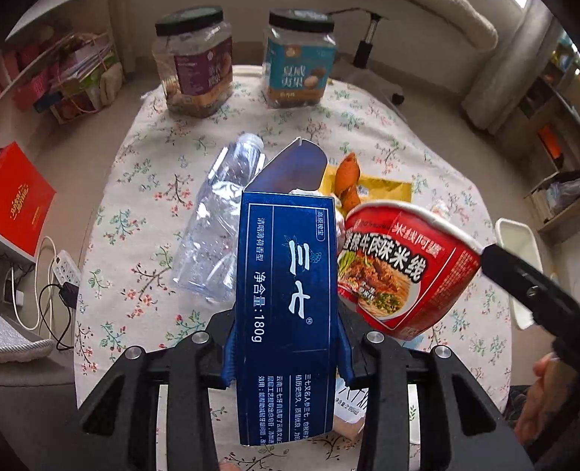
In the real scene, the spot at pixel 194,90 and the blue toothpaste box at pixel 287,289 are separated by 32 cm, point to point.
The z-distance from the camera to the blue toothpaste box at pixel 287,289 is 9 cm.
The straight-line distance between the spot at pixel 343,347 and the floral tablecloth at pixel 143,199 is 27 cm.
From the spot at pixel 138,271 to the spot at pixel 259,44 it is 118 cm.
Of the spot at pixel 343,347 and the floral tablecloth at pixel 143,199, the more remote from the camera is the floral tablecloth at pixel 143,199.
